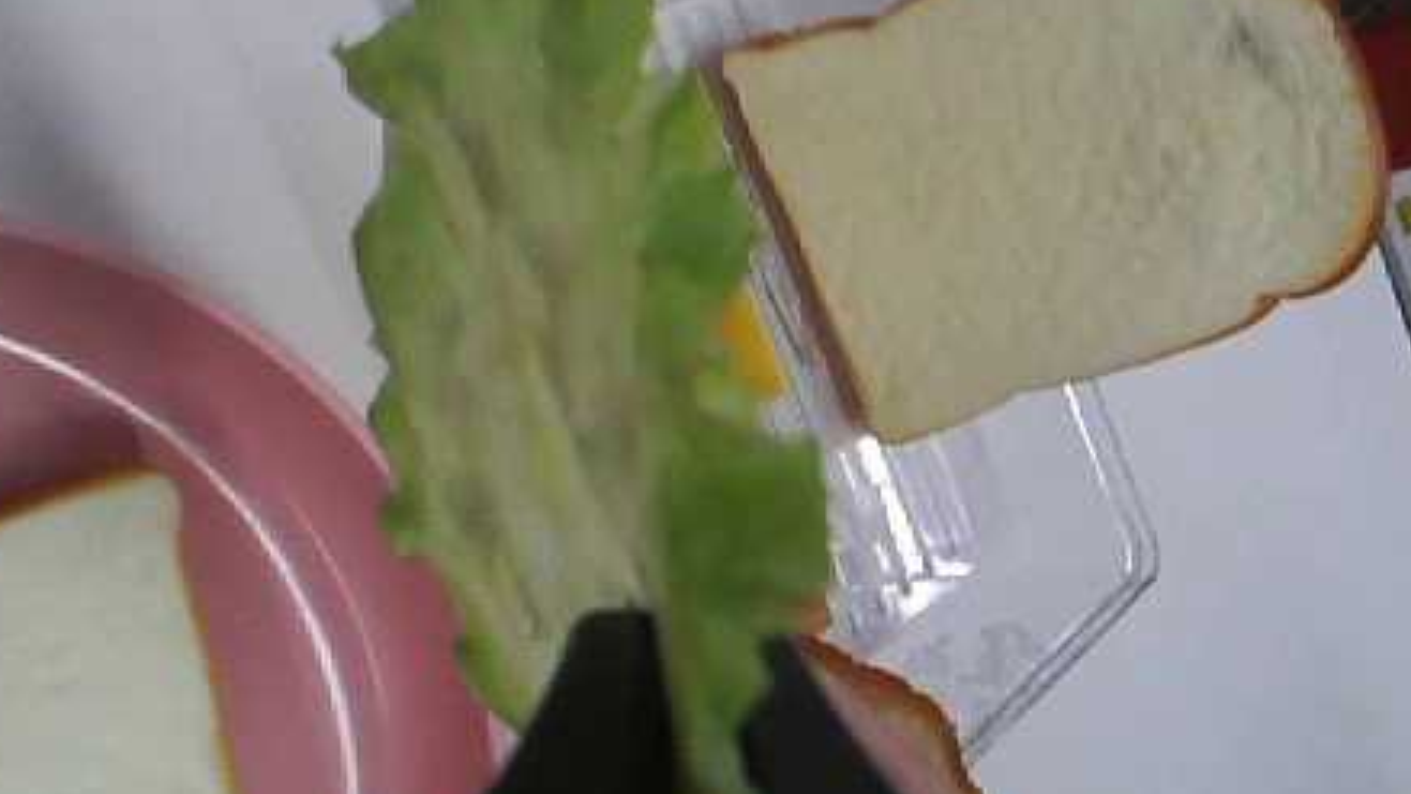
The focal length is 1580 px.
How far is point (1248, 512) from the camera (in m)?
0.535
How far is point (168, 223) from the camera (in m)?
0.297
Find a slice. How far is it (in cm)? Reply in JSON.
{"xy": [1046, 175], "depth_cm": 36.2}
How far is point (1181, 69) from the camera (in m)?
0.347
